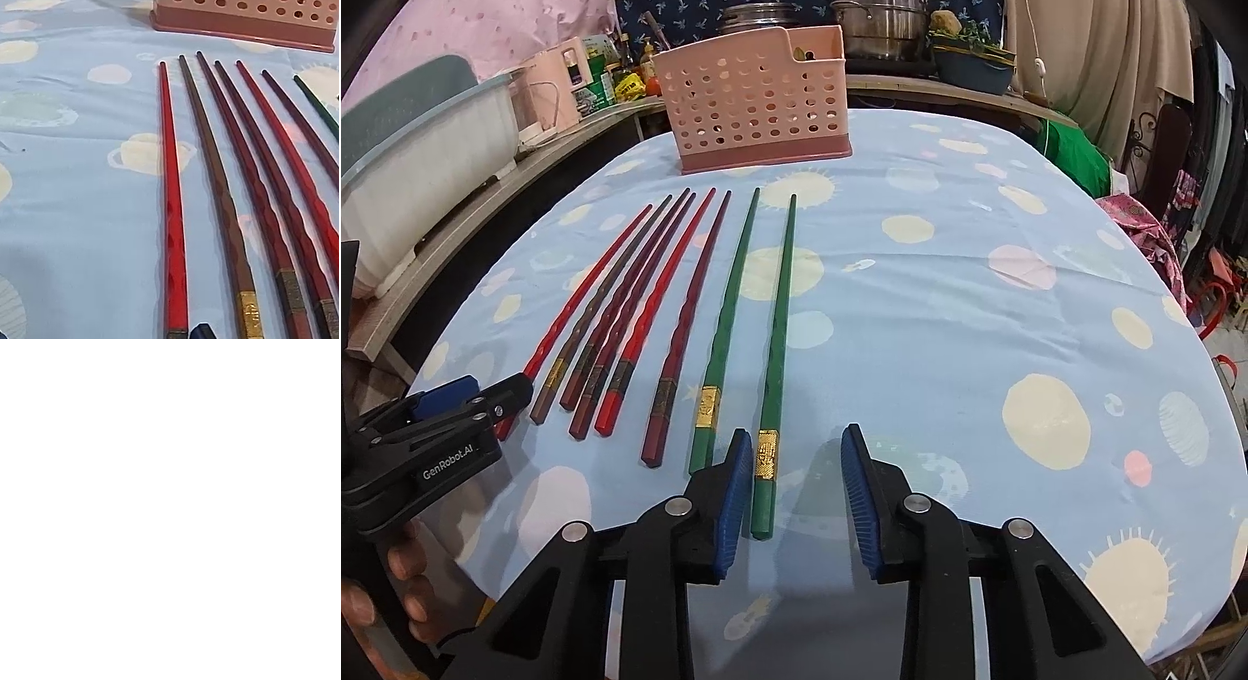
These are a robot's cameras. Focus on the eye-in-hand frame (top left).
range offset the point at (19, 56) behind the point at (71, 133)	2.7 inches
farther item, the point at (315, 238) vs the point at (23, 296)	the point at (315, 238)
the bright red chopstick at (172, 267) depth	5.6 inches
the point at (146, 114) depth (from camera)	8.8 inches
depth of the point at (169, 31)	13.0 inches
